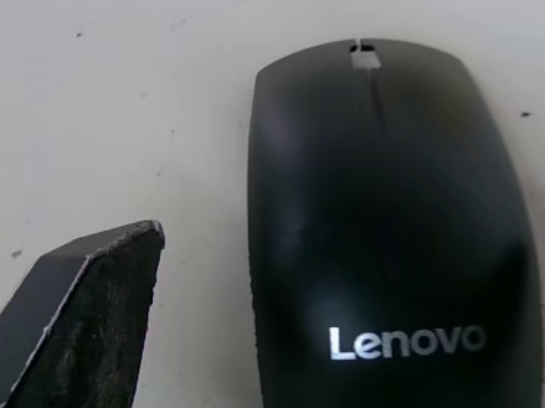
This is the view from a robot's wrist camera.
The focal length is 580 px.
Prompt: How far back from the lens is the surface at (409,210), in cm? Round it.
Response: 10 cm

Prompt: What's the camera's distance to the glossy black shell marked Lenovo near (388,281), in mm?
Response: 95 mm

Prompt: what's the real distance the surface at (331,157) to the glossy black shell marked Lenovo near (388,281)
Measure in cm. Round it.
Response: 3 cm

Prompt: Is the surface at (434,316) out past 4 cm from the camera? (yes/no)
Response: yes

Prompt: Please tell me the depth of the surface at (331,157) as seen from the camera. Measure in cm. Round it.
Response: 11 cm

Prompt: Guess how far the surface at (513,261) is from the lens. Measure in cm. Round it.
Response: 10 cm

